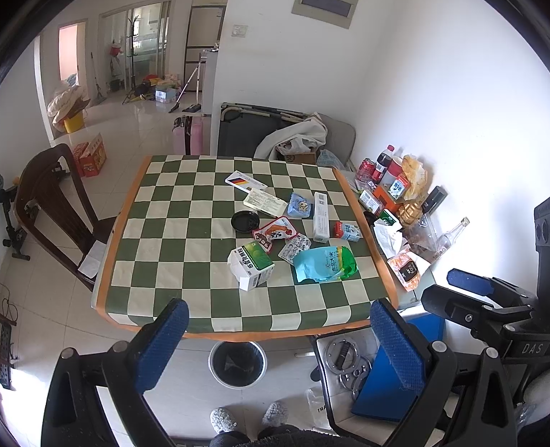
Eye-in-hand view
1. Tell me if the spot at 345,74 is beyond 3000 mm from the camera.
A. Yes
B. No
B
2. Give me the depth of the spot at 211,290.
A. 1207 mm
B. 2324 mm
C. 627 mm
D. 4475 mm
C
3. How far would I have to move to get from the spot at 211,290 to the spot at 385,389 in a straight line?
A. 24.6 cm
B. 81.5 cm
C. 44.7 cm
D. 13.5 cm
B
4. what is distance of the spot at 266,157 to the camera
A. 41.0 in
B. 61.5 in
B
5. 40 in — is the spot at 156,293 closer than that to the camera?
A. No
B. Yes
B
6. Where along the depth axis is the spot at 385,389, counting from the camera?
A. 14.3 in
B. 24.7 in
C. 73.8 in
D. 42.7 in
B
